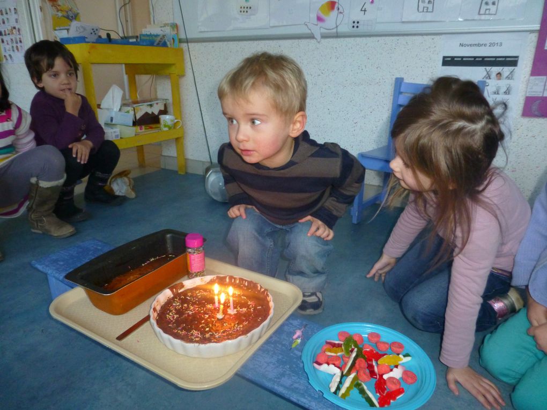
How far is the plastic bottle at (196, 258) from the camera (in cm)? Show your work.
Endpoints: (193, 233), (196, 276)
Real size: about 9.8 cm
Size in the image = sqrt((196 - 193)^2 + (276 - 233)^2) = 43 px
Focal length: about 390 px
Distance from the camera = focal length * real size / size in the image = 390 * 9.8 / 43 = 88.9 cm
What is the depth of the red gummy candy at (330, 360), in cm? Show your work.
Endpoints: (317, 355), (341, 362)
Real size: about 4.9 cm
Size in the image = sqrt((341 - 317)^2 + (362 - 355)^2) = 25 px
Distance from the camera = focal length * real size / size in the image = 390 * 4.9 / 25 = 76.4 cm
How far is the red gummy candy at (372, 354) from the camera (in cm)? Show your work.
Endpoints: (362, 351), (385, 354)
Real size: about 4.8 cm
Size in the image = sqrt((385 - 362)^2 + (354 - 351)^2) = 23 px
Distance from the camera = focal length * real size / size in the image = 390 * 4.8 / 23 = 81.4 cm
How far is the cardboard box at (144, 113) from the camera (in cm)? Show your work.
Endpoints: (120, 111), (168, 105)
Real size: about 28.0 cm
Size in the image = sqrt((168 - 120)^2 + (111 - 105)^2) = 48 px
Distance from the camera = focal length * real size / size in the image = 390 * 28.0 / 48 = 227.5 cm
